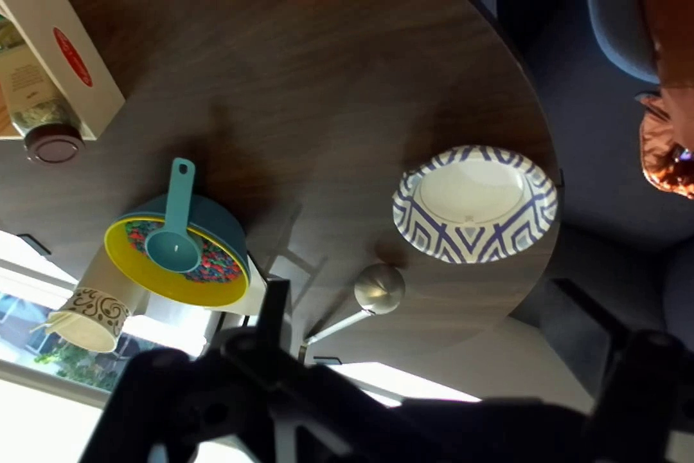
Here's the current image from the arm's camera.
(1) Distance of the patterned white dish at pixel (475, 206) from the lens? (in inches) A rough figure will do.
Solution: I'd estimate 19 inches.
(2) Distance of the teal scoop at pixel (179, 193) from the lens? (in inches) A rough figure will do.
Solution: I'd estimate 19 inches.
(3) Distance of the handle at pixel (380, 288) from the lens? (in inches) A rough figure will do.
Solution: I'd estimate 23 inches.
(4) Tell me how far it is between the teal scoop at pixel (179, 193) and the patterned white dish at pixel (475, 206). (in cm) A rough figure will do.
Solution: Somewhere around 30 centimetres.
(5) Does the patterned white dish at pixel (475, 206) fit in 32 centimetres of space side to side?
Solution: Yes
